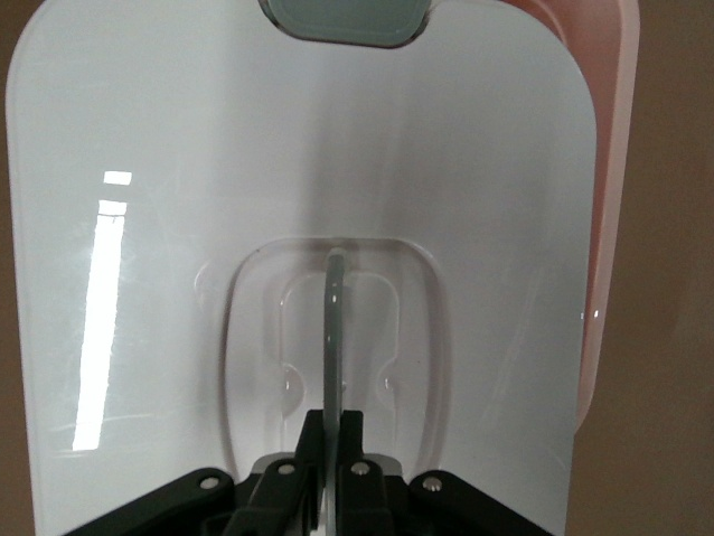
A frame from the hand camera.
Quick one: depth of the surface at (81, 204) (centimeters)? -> 18.7 centimeters from the camera.
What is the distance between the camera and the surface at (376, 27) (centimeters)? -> It's 19.0 centimeters away.
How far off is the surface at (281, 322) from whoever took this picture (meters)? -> Roughly 0.203 meters.
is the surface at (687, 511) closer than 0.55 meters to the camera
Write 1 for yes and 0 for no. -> 1
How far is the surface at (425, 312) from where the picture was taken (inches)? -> 8.4 inches or so.
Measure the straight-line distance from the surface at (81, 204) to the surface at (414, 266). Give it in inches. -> I get 6.0 inches.
